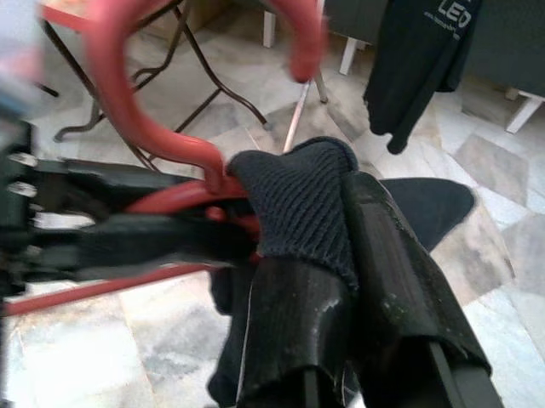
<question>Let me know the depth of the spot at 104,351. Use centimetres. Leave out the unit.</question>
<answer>82</answer>
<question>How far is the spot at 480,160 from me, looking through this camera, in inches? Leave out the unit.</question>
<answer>49</answer>
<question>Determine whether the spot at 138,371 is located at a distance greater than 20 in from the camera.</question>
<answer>yes</answer>
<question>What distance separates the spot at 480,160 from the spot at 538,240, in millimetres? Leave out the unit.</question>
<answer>337</answer>
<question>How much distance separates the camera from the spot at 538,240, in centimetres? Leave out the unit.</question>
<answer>106</answer>
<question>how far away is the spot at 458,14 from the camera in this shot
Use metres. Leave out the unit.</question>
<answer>0.73</answer>
